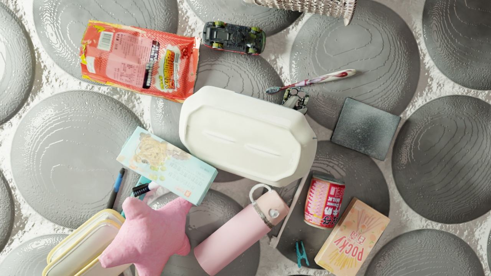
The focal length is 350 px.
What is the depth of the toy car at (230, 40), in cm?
66.6
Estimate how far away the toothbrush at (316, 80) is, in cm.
69.4
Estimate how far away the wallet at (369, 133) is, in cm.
70.9
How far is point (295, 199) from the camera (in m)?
0.71
